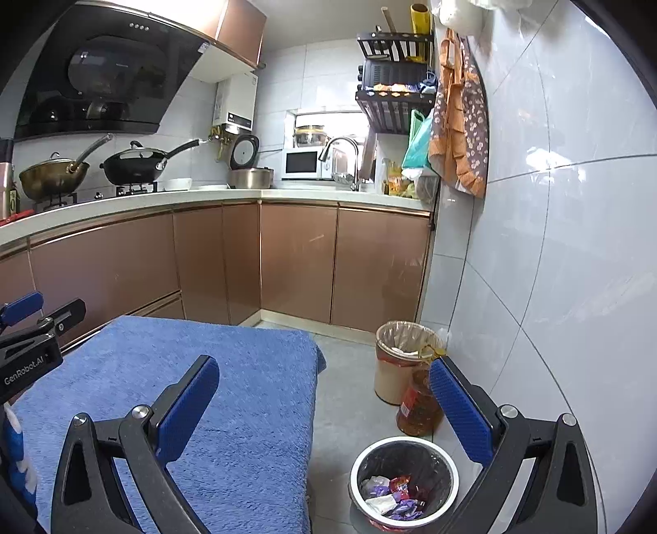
How far does the camera sit from the point at <120, 231>?
Answer: 58.7 cm.
distance camera the black liner at <426, 464>
Answer: 47.8 cm.
Is the point at <443, 317> farther from the camera than the oil bottle at <418, 406>?
Answer: Yes.
What's the distance from my viewpoint to the point at <306, 397>?
Answer: 39.9 cm.
Which is the more distant of the point at <415, 450> and the point at <235, 110>?
Answer: The point at <235, 110>.
